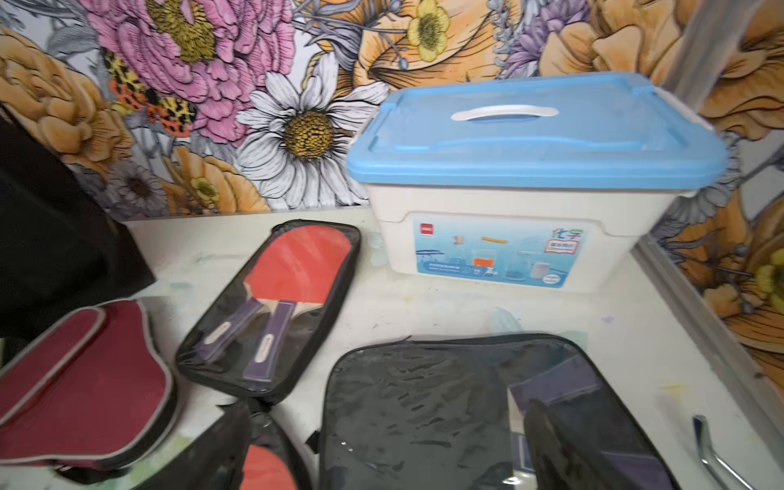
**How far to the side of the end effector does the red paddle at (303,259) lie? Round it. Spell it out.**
Left thirteen centimetres

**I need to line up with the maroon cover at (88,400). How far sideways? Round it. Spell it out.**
Left thirty-three centimetres

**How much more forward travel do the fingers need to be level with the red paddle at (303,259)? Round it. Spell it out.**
Thirty-two centimetres

